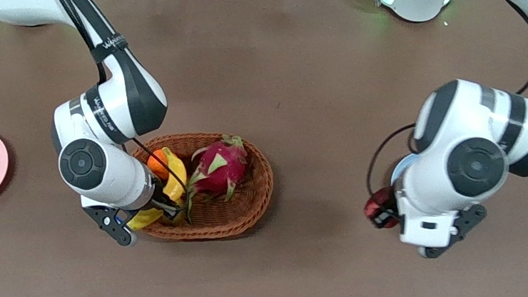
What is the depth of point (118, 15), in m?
1.302
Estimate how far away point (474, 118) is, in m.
0.575
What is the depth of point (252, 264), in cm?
106.0
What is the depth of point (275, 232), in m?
1.088
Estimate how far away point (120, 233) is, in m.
0.815
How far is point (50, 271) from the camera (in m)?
1.061
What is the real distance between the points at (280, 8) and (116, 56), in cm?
73.6
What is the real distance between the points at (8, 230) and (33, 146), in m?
0.213
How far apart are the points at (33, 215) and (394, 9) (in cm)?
107.6
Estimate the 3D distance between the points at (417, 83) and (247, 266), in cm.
64.4
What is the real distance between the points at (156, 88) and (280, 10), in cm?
71.0
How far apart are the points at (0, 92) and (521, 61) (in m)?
1.368
